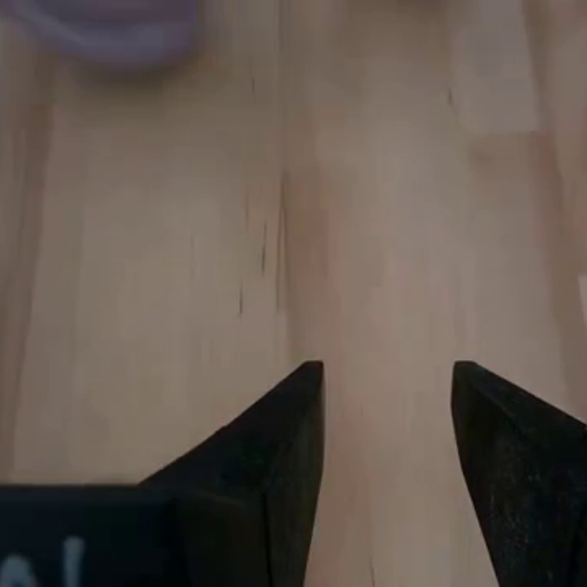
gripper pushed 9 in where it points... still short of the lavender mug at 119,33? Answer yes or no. No
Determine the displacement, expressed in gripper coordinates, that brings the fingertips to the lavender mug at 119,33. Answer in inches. Left: 4.2 in / up: 3.3 in / forward: 5.6 in
